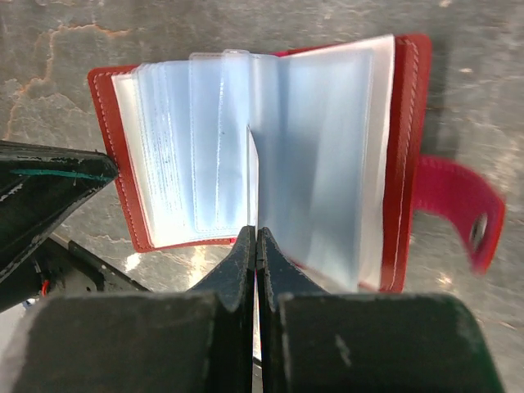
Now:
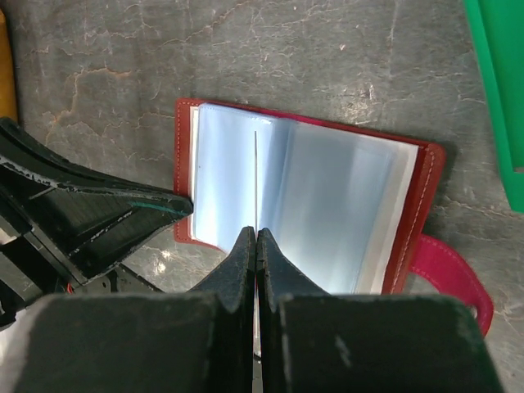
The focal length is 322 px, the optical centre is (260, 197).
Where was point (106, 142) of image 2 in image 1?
[92, 120]
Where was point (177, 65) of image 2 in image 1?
[196, 22]
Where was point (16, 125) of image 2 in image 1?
moved
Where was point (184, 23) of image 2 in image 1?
out of view
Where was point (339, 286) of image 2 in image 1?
hidden
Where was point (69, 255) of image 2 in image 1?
moved
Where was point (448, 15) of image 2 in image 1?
out of view
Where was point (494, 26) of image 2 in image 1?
out of view
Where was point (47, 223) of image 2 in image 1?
moved
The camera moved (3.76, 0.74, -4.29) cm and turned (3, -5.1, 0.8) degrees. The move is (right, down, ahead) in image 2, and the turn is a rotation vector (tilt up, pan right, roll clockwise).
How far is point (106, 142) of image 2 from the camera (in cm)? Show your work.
Match in image 1: (92, 120)
Lens distortion: small
Without the rotation = (92, 120) rotated by (-3, 5.1, -0.8) degrees = (128, 142)
Shift in x = 128 - 106 = 22 px
Pixels from centre = 128 - 260 = -132 px
Depth = (focal length * move right - pixels from centre * move ahead) / shift = (322 * 3.76 - (-132) * (-4.29)) / 22 = (1210.72 - 566.28) / 22 = 644.44 / 22 = 29.3 cm
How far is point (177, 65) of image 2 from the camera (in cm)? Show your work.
Match in image 1: (196, 22)
Lens distortion: small
Without the rotation = (196, 22) rotated by (-3, 5.1, -0.8) degrees = (224, 46)
Shift in x = 224 - 177 = 47 px
Pixels from centre = 224 - 260 = -36 px
Depth = (focal length * move right - pixels from centre * move ahead) / shift = (322 * 3.76 - (-36) * (-4.29)) / 47 = (1210.72 - 154.44) / 47 = 1056.28 / 47 = 22.5 cm
